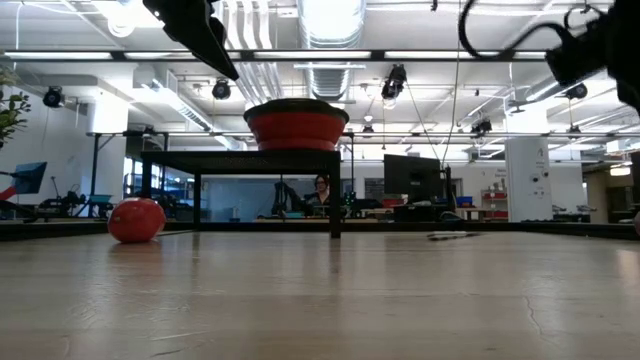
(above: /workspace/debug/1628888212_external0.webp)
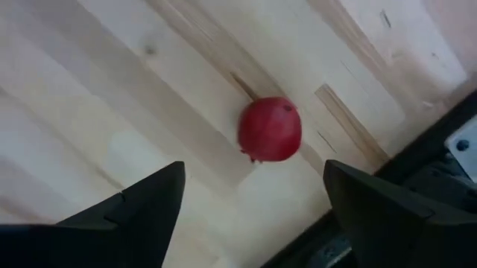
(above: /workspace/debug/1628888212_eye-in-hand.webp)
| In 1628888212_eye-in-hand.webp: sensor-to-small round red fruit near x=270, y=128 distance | 16.5 centimeters |
